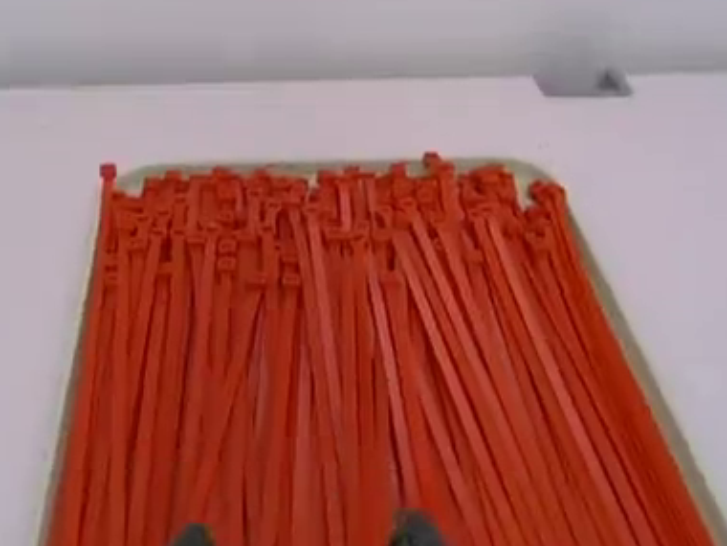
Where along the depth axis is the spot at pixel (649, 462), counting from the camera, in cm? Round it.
Around 32 cm
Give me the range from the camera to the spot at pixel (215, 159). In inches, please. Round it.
Around 18 in
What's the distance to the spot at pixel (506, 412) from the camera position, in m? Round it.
Around 0.32 m
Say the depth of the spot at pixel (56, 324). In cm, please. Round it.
Around 35 cm
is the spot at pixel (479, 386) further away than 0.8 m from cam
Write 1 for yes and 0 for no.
0
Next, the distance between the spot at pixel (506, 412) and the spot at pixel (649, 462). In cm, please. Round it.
Around 6 cm
